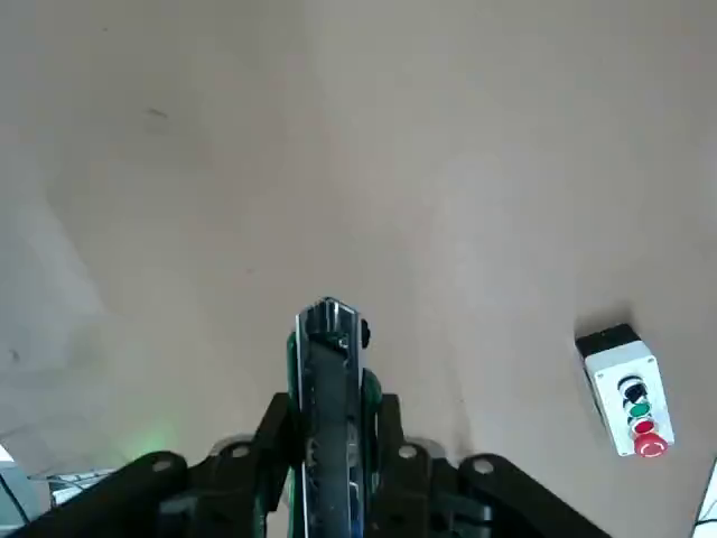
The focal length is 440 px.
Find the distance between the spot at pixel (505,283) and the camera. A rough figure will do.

Its depth is about 21 inches.

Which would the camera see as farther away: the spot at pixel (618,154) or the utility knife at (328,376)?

I think the spot at pixel (618,154).

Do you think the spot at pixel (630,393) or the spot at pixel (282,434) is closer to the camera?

The spot at pixel (282,434), it seems.

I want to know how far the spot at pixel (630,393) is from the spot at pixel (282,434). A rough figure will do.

It comes to 21 inches.

